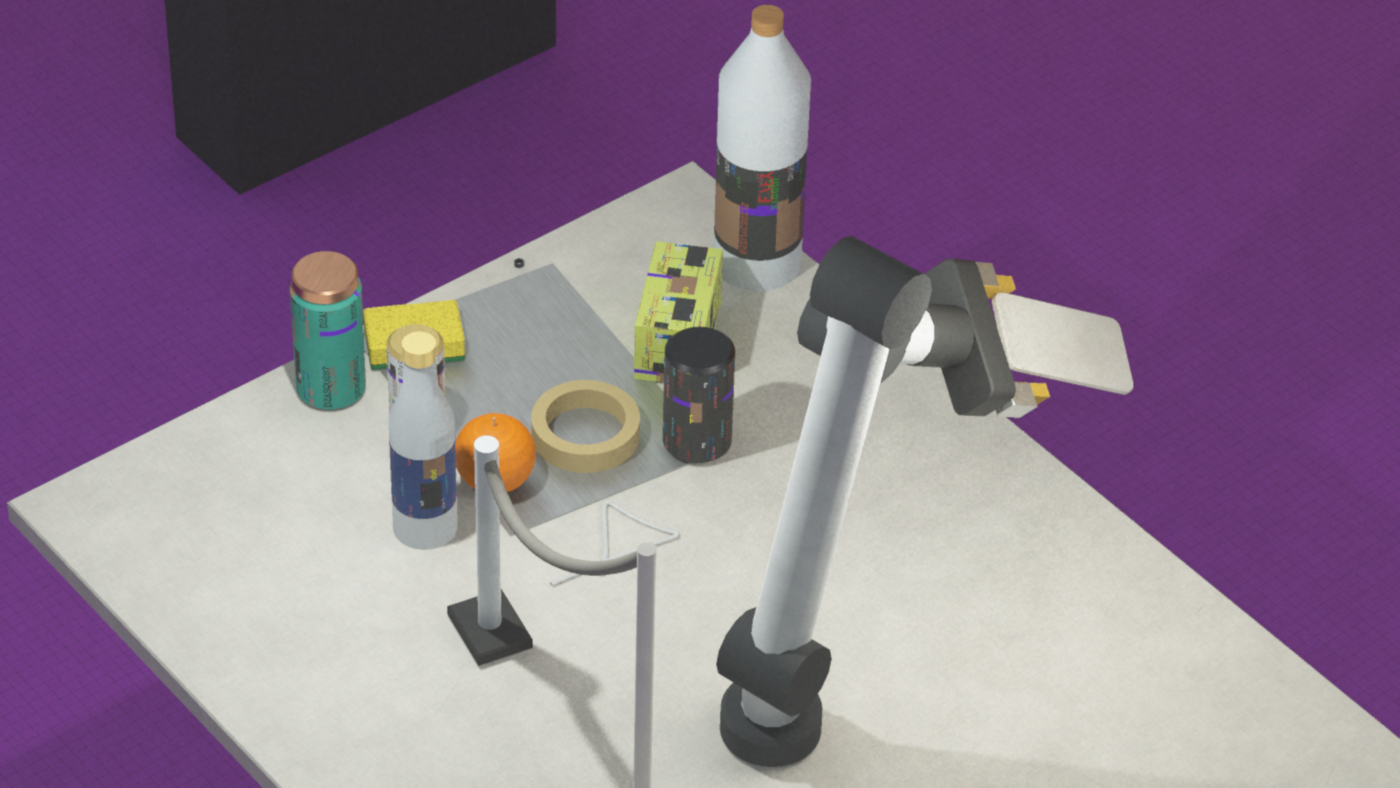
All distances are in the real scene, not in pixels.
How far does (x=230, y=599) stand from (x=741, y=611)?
18.31 inches

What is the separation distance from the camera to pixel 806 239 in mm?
5367

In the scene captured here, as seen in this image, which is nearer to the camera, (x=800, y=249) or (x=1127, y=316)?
(x=800, y=249)

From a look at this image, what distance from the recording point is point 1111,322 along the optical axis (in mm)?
3722

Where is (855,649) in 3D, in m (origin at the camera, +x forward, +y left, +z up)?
(3.649, -0.140, -0.231)

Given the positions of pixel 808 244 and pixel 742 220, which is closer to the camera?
pixel 742 220

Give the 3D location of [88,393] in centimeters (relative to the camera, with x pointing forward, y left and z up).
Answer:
(511.8, 77.4, 0.1)

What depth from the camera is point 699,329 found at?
3773mm

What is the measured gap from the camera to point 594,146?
18.038 feet

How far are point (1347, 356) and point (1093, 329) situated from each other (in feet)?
5.232

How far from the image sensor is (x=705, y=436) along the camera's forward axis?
3.789 m

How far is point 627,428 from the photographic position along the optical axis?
381.5 cm

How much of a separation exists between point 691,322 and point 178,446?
0.500 meters

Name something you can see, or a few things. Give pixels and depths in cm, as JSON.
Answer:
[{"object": "bottle", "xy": [422, 451], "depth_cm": 364.3}]

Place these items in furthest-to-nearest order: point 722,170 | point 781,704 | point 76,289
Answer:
point 76,289 > point 722,170 > point 781,704

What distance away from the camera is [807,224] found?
5389 mm

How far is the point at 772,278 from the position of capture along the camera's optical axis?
399.3cm

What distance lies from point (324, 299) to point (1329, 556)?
1662 mm
